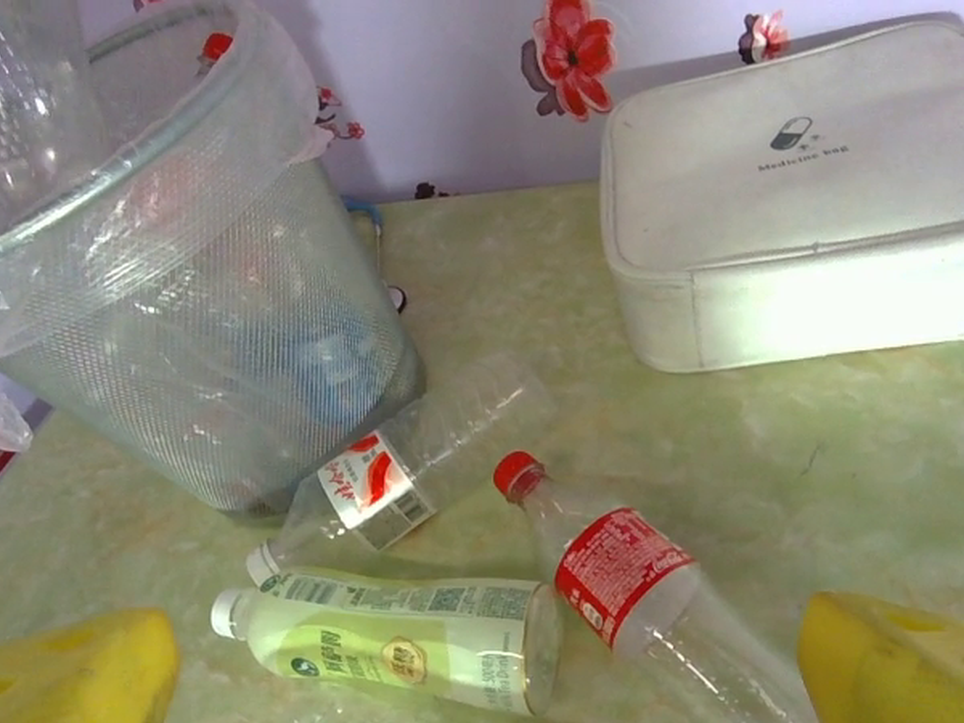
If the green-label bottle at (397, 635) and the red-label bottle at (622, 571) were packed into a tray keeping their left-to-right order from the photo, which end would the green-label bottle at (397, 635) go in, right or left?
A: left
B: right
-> A
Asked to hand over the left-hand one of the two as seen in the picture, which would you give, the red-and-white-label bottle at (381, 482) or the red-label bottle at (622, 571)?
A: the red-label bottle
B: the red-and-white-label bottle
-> B
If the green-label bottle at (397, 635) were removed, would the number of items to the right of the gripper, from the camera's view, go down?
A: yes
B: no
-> B
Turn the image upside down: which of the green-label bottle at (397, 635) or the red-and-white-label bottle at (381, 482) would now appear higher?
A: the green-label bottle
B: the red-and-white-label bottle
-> A
